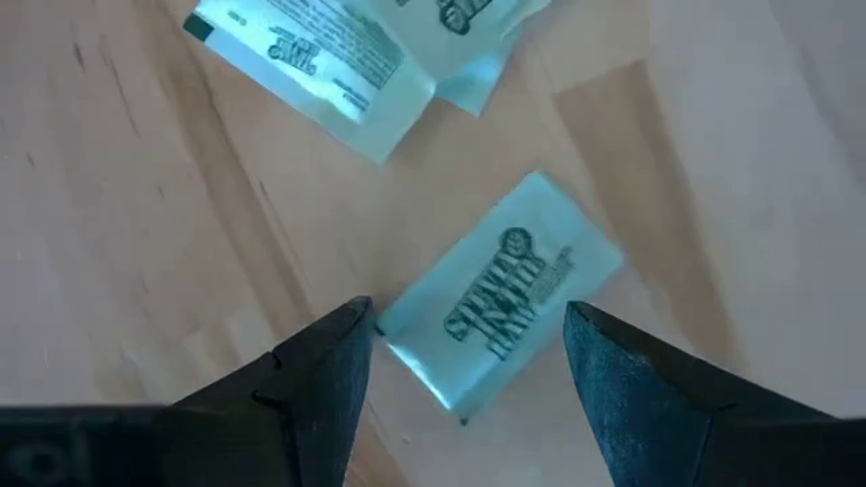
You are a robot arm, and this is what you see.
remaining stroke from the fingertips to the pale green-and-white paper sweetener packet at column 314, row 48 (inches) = 1.1
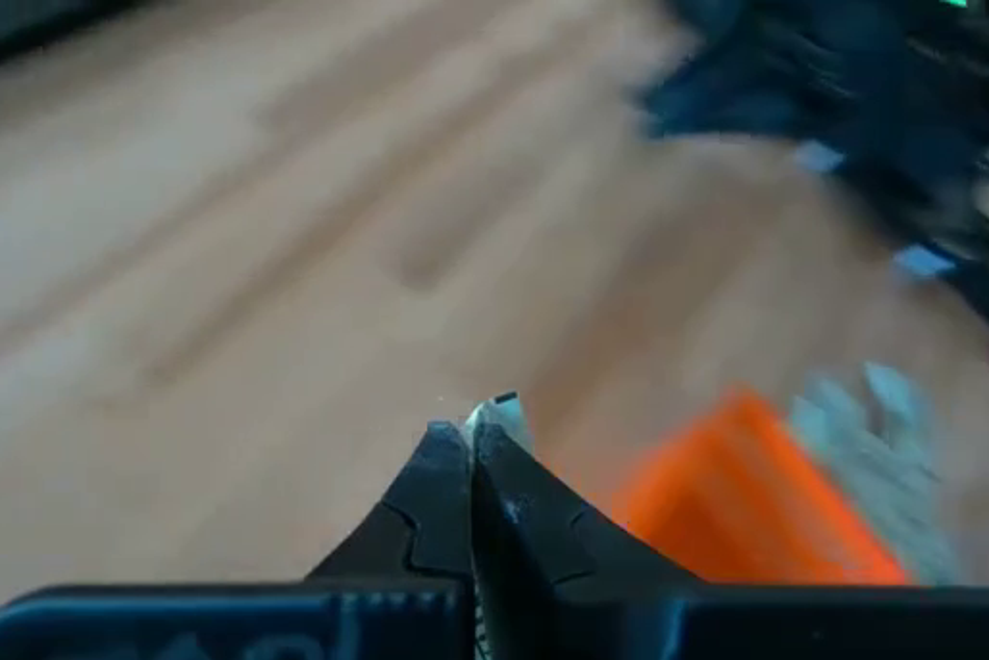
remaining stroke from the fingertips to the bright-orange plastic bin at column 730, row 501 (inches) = 5.9
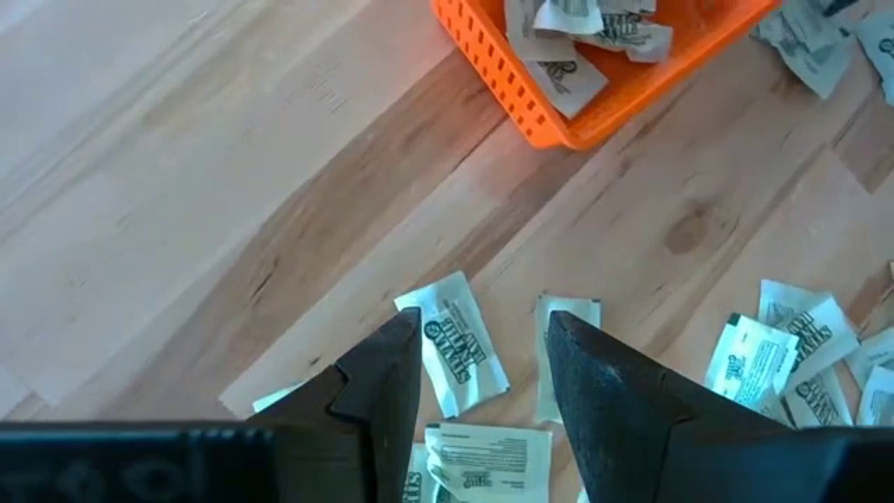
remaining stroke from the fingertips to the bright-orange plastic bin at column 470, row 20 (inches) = 4.4
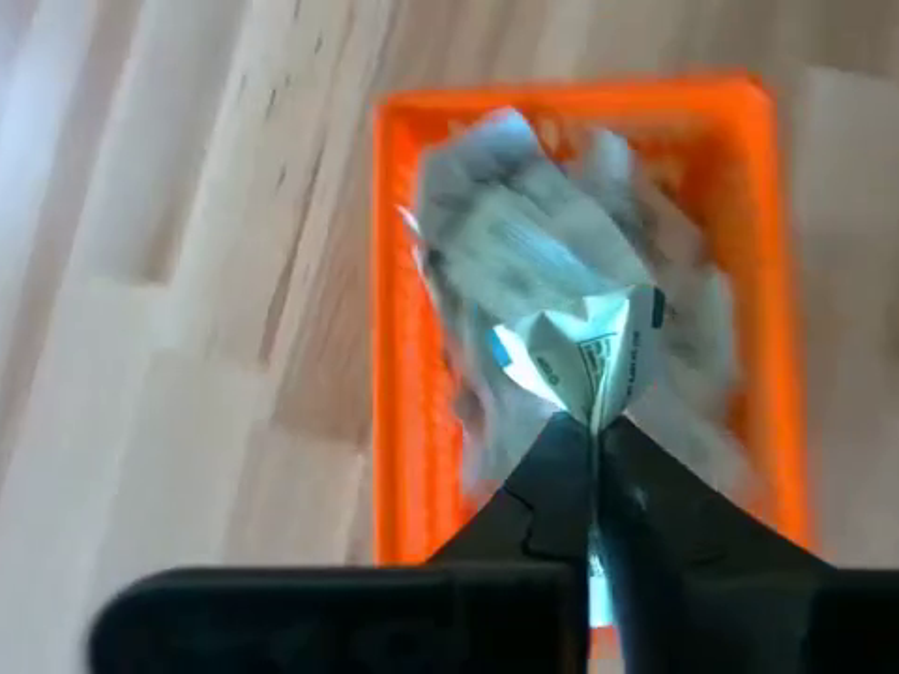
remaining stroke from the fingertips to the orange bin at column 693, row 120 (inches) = 4.1
